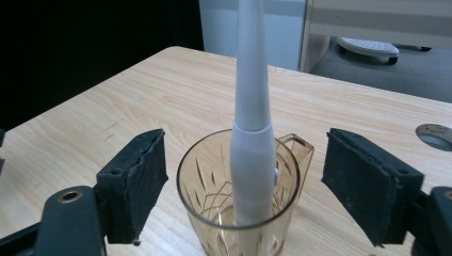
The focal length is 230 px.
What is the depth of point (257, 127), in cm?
10.1
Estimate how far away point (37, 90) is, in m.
1.01
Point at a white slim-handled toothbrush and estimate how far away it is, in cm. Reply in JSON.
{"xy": [252, 116], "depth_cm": 9.9}
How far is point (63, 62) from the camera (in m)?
1.06
